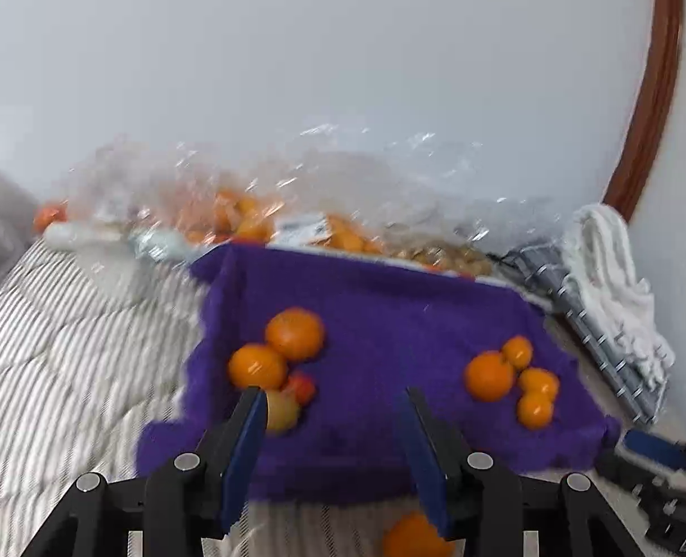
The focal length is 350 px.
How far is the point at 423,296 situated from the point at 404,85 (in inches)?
10.93

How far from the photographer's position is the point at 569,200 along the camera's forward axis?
22.23 inches

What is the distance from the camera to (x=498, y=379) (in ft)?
0.82

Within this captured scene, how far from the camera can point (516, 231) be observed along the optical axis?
0.44m

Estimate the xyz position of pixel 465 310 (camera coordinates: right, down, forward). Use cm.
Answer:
(13.4, 3.4, 36.2)

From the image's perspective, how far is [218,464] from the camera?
0.229 ft

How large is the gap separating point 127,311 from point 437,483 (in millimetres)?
272

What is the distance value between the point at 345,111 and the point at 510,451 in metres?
0.41

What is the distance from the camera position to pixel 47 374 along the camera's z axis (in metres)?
0.17

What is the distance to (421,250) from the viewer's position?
423mm

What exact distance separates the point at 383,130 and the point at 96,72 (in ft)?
1.26

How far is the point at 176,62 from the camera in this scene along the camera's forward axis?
0.32m

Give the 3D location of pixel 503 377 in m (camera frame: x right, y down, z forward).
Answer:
(0.130, 0.078, 0.250)

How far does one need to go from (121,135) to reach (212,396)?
373mm

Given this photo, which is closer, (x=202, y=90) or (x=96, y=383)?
(x=96, y=383)

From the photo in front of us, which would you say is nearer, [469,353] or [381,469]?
[381,469]

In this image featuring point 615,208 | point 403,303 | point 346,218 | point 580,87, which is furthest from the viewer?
point 615,208

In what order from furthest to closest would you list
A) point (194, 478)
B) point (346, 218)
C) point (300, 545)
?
1. point (346, 218)
2. point (300, 545)
3. point (194, 478)

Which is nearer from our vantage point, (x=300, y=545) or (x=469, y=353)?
(x=300, y=545)

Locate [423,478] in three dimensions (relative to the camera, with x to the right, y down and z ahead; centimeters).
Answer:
(2.1, 5.1, 7.6)

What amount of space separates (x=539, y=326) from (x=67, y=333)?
454 mm

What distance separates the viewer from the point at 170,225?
298 millimetres

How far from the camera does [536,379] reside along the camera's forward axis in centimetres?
26.8
